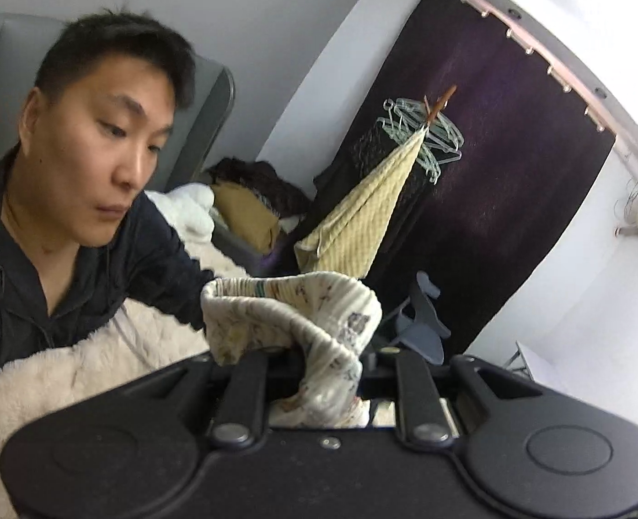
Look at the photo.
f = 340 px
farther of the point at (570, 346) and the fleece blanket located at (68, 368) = point at (570, 346)
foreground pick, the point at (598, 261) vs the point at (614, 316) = point at (614, 316)
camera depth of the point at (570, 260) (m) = 2.14
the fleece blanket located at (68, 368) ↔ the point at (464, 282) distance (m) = 2.36
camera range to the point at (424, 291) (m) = 1.85
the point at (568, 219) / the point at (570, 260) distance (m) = 0.37
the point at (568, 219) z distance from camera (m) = 1.98
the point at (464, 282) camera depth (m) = 2.30
